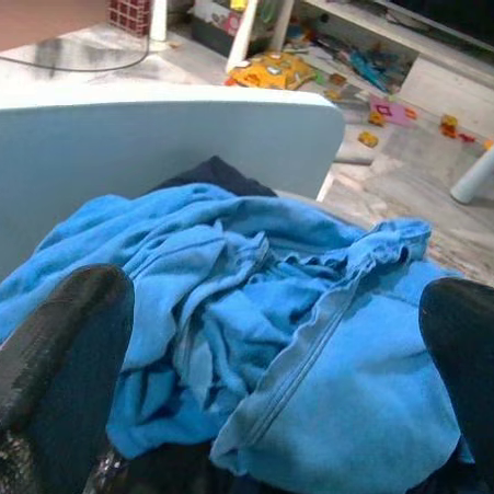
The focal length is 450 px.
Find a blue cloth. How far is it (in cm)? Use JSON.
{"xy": [277, 349], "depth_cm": 19.8}
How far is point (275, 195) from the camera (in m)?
0.38
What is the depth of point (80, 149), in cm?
32.2
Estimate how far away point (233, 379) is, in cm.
19.2
